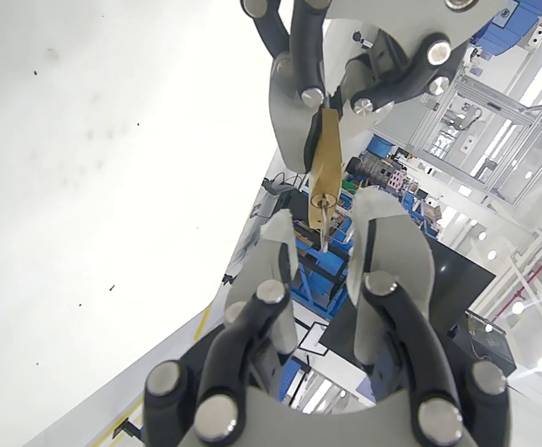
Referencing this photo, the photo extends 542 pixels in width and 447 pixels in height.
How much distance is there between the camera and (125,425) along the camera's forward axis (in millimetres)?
2671

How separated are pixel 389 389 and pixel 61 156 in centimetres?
27.3

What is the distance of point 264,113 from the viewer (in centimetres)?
44.5

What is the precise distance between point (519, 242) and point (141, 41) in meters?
6.030

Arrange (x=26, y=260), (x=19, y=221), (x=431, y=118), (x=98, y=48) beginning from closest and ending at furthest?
(x=98, y=48) → (x=19, y=221) → (x=26, y=260) → (x=431, y=118)

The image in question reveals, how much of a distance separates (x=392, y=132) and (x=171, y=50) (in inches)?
113.60

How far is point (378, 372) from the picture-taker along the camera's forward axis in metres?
0.082

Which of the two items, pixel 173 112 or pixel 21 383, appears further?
pixel 21 383

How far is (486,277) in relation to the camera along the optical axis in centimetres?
182.9

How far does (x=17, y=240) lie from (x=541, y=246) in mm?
5790

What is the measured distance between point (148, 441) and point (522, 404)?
4.217 metres

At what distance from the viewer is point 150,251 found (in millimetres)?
419

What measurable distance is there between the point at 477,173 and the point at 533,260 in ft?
8.494

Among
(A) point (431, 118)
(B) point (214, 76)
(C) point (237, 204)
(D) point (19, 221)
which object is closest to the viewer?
(D) point (19, 221)

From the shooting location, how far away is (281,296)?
89mm

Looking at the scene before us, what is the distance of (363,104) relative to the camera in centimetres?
11.2

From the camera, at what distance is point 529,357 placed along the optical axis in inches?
146.45

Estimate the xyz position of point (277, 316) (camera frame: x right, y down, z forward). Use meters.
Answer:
(0.003, 0.026, 0.086)

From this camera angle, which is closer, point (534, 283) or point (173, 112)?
point (173, 112)

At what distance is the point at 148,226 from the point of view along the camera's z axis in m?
0.386

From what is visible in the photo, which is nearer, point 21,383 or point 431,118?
point 21,383

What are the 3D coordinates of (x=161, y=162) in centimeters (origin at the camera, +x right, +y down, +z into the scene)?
(-11.4, -6.6, 33.9)

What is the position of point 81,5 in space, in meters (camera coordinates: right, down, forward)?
(-0.120, -0.137, 0.193)
